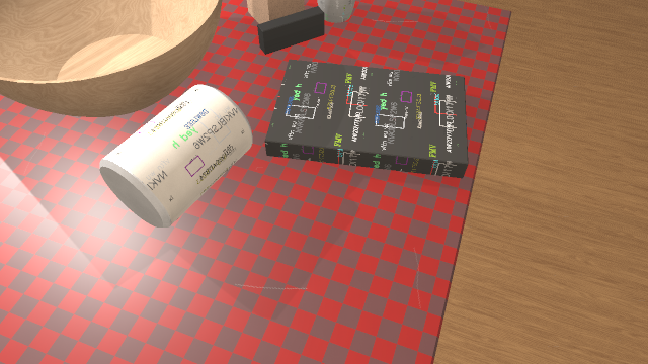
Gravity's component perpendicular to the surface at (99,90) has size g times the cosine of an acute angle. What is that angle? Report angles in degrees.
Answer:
77°
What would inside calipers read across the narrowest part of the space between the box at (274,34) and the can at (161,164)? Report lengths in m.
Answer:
0.127 meters
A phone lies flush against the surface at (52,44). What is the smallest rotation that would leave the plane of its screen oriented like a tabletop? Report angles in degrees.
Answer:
46°
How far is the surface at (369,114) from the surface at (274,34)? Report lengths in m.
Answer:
0.158 meters
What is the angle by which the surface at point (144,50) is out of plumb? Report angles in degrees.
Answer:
90°
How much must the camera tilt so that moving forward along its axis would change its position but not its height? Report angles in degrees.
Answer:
53°
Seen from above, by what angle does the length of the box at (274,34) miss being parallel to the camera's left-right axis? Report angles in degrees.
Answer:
29°
